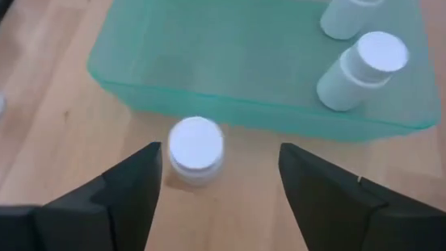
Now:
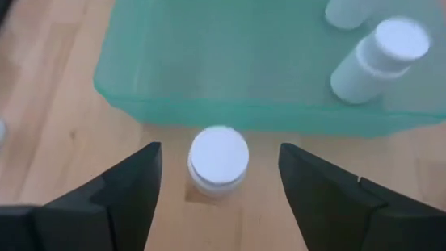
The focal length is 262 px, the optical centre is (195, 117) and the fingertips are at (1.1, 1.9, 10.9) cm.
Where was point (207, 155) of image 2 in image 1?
[185, 143]
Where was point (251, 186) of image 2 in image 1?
[228, 176]
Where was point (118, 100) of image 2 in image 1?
[110, 85]
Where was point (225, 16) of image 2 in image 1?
[223, 16]
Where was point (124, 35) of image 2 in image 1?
[122, 25]
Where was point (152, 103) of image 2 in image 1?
[139, 90]
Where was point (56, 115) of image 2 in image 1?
[53, 94]
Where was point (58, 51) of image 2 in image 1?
[61, 33]
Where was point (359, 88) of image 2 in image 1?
[342, 95]
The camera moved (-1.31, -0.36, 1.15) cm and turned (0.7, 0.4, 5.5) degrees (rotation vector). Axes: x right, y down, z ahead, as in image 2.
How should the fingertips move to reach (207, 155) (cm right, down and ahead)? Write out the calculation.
Match in image 1: (185, 143)
Lens distortion: small
Corrected for the turn = (185, 143) rotated by (-0.7, -0.4, -5.5) degrees = (186, 147)
Disparity in x = 186 - 207 = -21 px
Pixels from centre = 186 - 195 = -9 px
Depth = (focal length × move right - pixels from centre × move ahead) / disparity = (262 × (-1.31) - (-9) × 1.15) / (-21) = (-343.22 - (-10.35)) / (-21) = -332.87 / (-21) = 15.9 cm
Right of the camera = (x - centre x) × depth / focal length = (207 - 195) × 15.9 / 262 = 0.7 cm
Down from the camera = (y - centre y) × depth / focal length = (155 - 117) × 15.9 / 262 = 2.3 cm
From the fingertips = (right, down, depth) - fingertips = (0.7, 2.3, 15.9) - (1.1, 1.9, 10.9) = (-0.4, 0.4, 5.0) cm
Between the fingers? no
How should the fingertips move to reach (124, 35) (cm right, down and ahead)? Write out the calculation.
Match in image 1: (122, 25)
Lens distortion: small, but there's too little parallax to triangulate reliably
Estimated depth ≈ 22.8 cm
Right of the camera = (x - centre x) × depth / focal length = (124 - 195) × 22.8 / 262 = -6.2 cm
Down from the camera = (y - centre y) × depth / focal length = (35 - 117) × 22.8 / 262 = -7.1 cm
From the fingertips = (right, down, depth) - fingertips = (-6.2, -7.1, 22.8) - (1.1, 1.9, 10.9) = (-7.3, -9.0, 11.9) cm
Between the fingers? no
